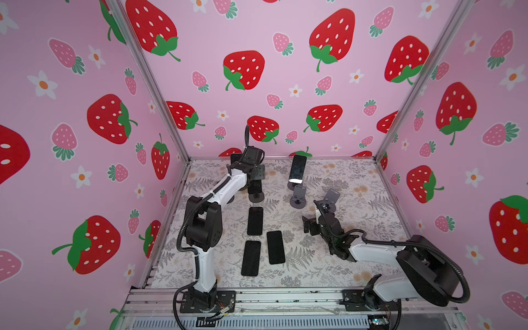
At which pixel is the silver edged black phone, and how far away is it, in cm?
(276, 254), 87.5 cm
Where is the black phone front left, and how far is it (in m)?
(255, 216), 0.982 m
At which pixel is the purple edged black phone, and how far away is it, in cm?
(252, 257), 86.3 cm
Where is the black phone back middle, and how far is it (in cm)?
(235, 157), 100.6 cm
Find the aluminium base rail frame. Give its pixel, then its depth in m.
(149, 309), 0.741 m
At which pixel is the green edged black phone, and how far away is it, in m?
(297, 174), 1.037 m
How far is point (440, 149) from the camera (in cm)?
81.4
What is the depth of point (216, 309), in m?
0.73
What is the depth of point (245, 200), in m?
1.04
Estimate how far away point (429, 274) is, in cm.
43.9
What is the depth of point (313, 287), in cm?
79.0
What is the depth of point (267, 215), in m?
0.99
